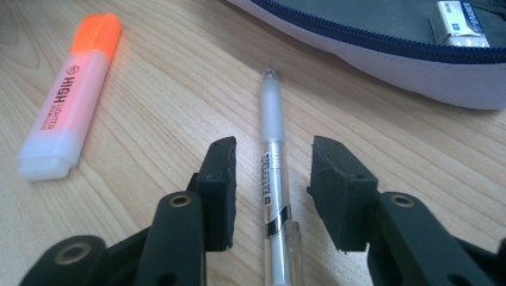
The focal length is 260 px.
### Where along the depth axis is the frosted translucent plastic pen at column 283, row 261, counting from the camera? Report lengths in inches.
approximately 3.8 inches

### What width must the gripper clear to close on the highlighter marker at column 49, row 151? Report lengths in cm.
approximately 2.5 centimeters

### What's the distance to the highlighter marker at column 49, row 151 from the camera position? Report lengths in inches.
approximately 4.7 inches

